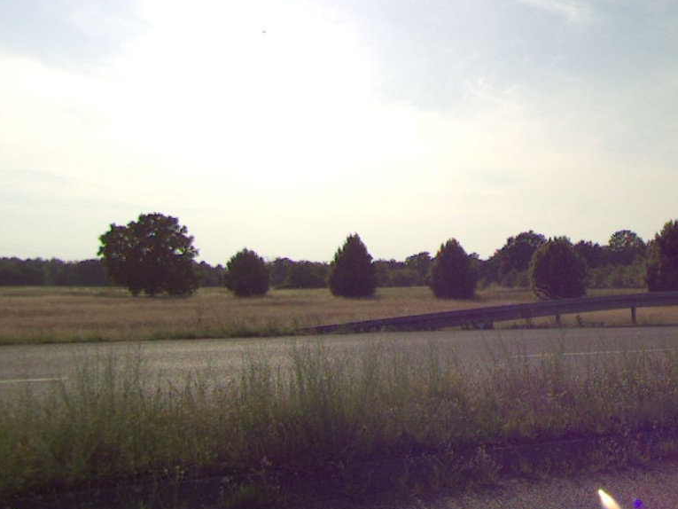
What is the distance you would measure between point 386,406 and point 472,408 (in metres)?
0.78

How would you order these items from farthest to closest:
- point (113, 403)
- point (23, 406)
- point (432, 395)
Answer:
point (432, 395), point (113, 403), point (23, 406)

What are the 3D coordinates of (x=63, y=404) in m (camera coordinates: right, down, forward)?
(-1.65, 0.89, 5.71)

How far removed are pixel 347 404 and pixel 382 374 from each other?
551 mm

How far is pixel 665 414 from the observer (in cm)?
668

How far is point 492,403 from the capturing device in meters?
6.88

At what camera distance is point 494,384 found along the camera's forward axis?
7.14m

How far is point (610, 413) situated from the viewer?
260 inches

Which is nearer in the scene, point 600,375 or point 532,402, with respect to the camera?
point 532,402

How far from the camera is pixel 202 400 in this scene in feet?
21.8

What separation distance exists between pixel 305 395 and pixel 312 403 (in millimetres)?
76

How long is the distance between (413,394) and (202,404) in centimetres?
151

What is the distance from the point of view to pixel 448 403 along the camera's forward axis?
6.42 meters

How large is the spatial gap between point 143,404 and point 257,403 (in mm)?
735

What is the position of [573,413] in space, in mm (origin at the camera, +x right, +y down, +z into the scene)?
(1820, 1189, 6569)

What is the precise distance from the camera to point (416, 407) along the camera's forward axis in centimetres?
624

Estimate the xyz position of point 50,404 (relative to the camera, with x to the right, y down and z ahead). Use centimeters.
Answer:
(-173, 89, 574)

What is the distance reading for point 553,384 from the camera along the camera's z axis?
7.09 meters

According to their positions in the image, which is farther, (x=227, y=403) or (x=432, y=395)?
(x=432, y=395)

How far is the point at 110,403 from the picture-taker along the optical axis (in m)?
5.67

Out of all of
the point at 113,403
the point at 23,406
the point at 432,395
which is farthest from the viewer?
the point at 432,395

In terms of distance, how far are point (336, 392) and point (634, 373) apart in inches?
122
